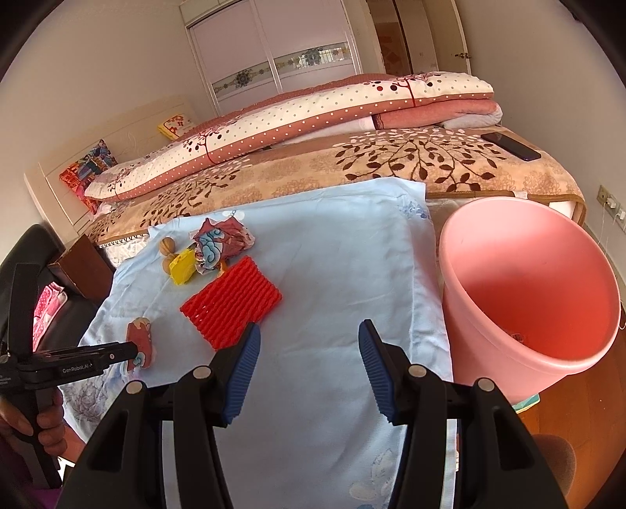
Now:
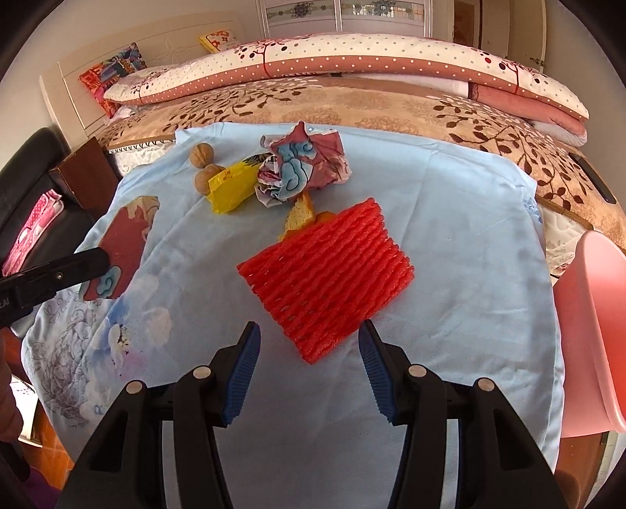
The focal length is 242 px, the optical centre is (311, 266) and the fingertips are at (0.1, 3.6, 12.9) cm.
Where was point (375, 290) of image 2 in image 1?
[256, 310]
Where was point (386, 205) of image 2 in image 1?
[276, 255]
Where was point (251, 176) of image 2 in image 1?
[192, 257]
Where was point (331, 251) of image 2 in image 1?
[224, 291]
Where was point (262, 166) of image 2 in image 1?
[196, 250]
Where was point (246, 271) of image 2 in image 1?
[184, 310]
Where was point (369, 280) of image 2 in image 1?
[252, 305]
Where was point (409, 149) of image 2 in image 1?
[301, 205]
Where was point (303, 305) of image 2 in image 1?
[217, 326]
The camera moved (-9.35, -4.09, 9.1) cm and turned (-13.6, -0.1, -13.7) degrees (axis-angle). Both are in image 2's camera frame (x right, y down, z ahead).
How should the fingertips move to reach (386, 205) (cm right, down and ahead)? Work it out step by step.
Same point in image 1: (276, 255)
Lens distortion: small
With the camera's turn undone = (276, 255) rotated by (13.6, 0.1, 13.7) degrees = (286, 188)
Shift in x = 286 - 386 = -100 px
Pixels from centre = 286 - 311 = -25 px
Depth = (focal length · move right - pixels from centre · move ahead) / shift = (242 · (-9.35) - (-25) · 9.1) / (-100) = (-2262.7 - (-227.5)) / (-100) = -2035.2 / (-100) = 20.4 cm
Right of the camera ≈ 6.7 cm
Down from the camera ≈ -5.4 cm
From the fingertips = (right, down, depth) - fingertips = (6.7, -5.4, 20.4) - (0.1, 3.6, 12.9) = (6.6, -9.0, 7.5) cm
Between the fingers? no
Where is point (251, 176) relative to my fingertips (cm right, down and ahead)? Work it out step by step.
Same point in image 1: (192, 257)
Lens distortion: too large to triangulate
Depth ≈ 19.5 cm
Right of the camera ≈ -5.1 cm
Down from the camera ≈ -7.8 cm
From the fingertips = (right, down, depth) - fingertips = (-5.1, -7.8, 19.5) - (0.1, 3.6, 12.9) = (-5.2, -11.4, 6.6) cm
Between the fingers? no
